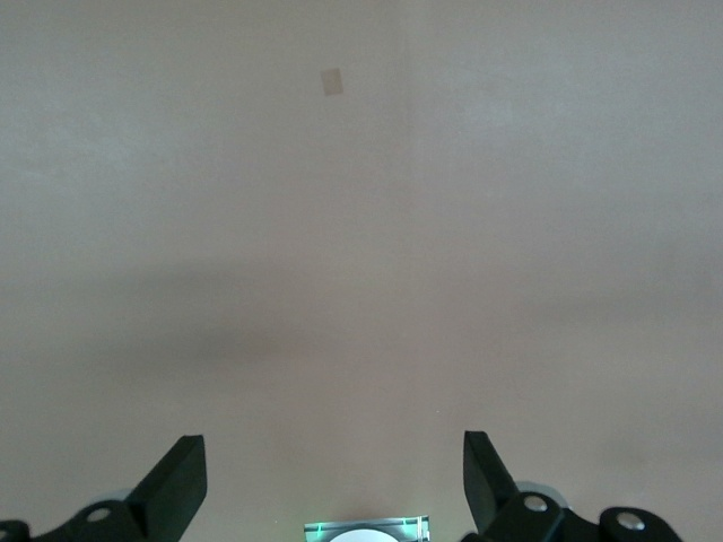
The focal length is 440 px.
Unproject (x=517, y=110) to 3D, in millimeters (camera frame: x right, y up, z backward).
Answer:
(189, 205, -539)

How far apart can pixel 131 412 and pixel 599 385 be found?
681 mm

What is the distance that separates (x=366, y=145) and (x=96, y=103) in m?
0.329

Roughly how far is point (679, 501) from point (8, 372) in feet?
3.366

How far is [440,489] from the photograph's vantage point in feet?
2.211

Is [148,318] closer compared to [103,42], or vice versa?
[103,42]

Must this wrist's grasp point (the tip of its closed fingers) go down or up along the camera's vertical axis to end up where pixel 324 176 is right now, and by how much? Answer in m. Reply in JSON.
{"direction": "up", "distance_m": 0.187}

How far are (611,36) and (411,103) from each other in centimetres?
25.2

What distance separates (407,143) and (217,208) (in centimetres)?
25.4

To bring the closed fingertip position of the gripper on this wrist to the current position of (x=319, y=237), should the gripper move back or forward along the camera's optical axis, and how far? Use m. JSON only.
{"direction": "forward", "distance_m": 0.407}

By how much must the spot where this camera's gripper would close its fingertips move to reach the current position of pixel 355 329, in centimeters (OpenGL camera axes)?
(-0.3, -1.1, -44.0)

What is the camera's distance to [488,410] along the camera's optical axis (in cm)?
64.2

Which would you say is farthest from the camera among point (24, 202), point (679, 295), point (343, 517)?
point (343, 517)

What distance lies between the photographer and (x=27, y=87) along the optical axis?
516mm

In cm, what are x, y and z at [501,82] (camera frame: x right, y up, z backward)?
(16.6, 23.6, -53.1)

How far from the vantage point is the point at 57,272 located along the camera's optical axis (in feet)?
1.876

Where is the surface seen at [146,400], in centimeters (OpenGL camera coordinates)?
(-31.2, -17.8, -62.1)

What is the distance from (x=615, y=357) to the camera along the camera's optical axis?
24.67 inches

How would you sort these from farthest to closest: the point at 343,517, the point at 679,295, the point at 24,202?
the point at 343,517
the point at 679,295
the point at 24,202

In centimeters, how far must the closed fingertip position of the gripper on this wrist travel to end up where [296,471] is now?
55.4

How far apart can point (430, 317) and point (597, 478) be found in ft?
1.254

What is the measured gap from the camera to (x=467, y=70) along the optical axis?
0.526 metres

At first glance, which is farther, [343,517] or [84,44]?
[343,517]

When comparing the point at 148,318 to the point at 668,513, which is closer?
the point at 148,318

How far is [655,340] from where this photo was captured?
622 mm

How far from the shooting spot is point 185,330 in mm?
597

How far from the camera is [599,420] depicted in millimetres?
652
